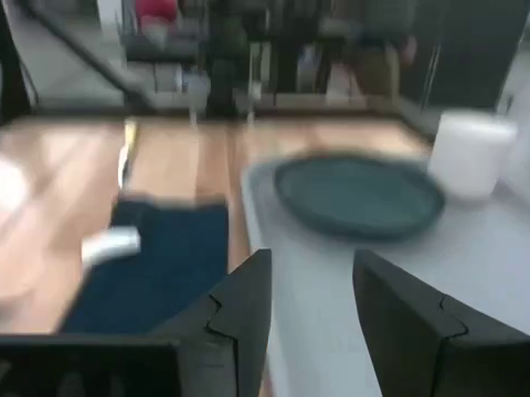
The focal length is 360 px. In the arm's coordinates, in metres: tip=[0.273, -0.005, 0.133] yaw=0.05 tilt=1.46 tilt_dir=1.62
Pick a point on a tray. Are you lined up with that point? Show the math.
Tray: pixel (509, 254)
Spot straight below the gripper: below the image
Error right in the image ≈ 0.237 m
Error up in the image ≈ 0.213 m
Image right, in the arm's axes = (cos(yaw), sin(yaw)) = (cos(0.05), sin(0.05)) = (0.999, 0.050)
Image up, in the arm's axes = (-sin(yaw), cos(yaw)) = (-0.050, 0.999)
Move = error right · image right + error up · image up = 0.237 · (0.999, 0.050) + 0.213 · (-0.050, 0.999) = (0.226, 0.225) m
Target = tip + move = (0.273, -0.005) + (0.226, 0.225) = (0.499, 0.220) m
Length of the move = √(0.226² + 0.225²) = 0.319 m
Lined up (within 0.02 m)? 0.319 ≥ 0.02, so no
